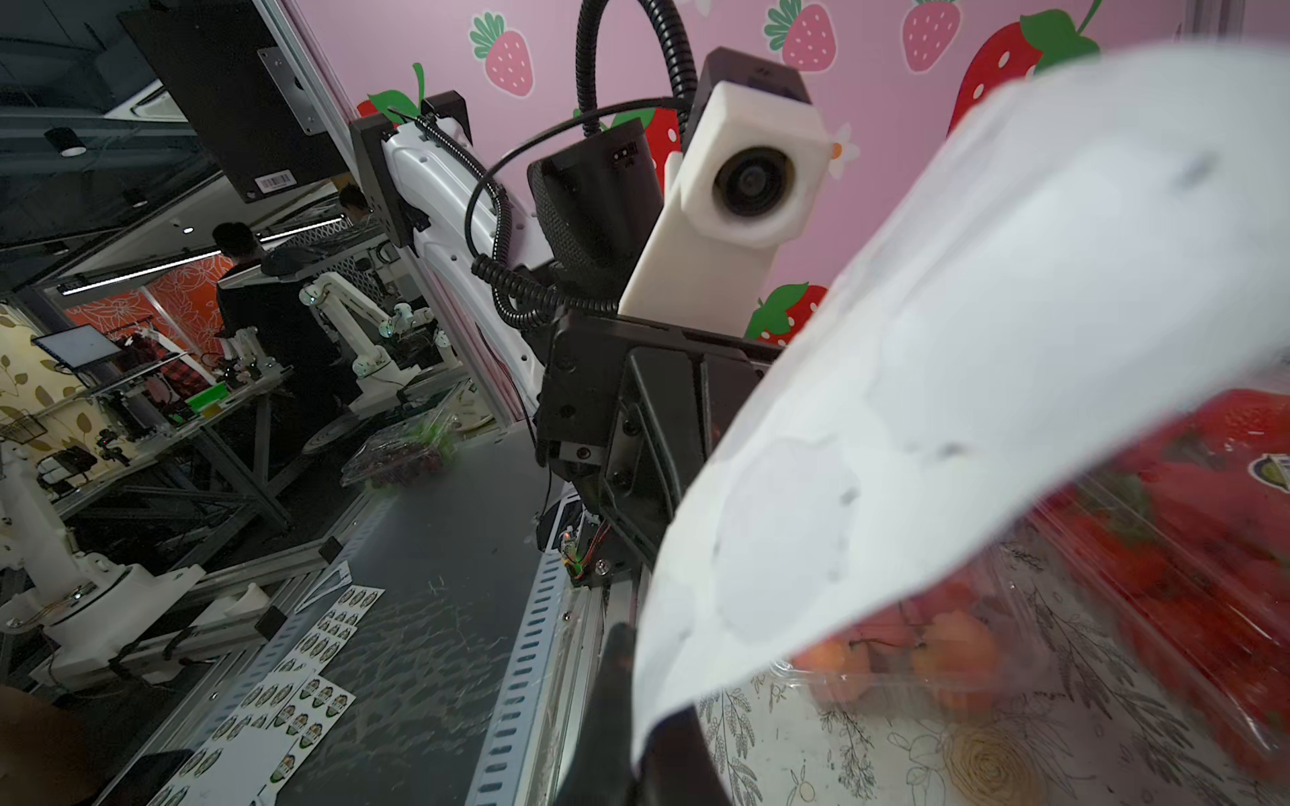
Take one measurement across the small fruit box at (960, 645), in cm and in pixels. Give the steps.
Actual size: about 12.7 cm
Endpoints: (844, 709), (1027, 609)
Apparent size = sqrt((1027 - 844)^2 + (709 - 609)^2) = 209 px
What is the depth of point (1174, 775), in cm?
20.3
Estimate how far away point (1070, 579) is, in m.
0.280
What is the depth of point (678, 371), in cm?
14.7
